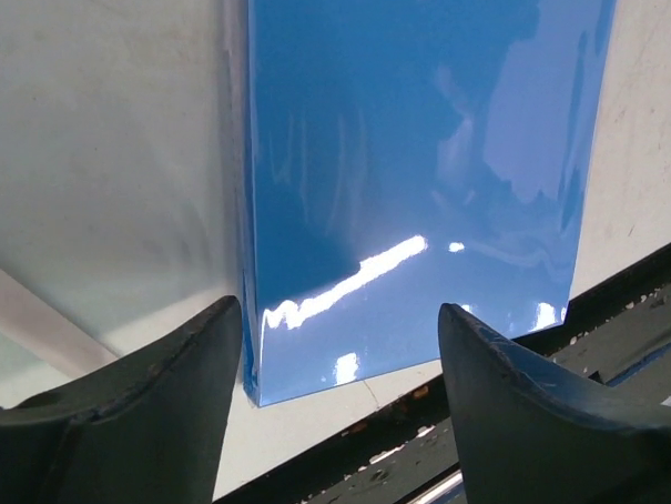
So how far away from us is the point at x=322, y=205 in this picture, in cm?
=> about 15.8 cm
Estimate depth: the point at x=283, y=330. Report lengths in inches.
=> about 6.4 in
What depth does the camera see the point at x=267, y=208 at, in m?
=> about 0.150 m
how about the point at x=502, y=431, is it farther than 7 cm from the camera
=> yes
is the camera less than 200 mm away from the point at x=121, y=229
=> yes
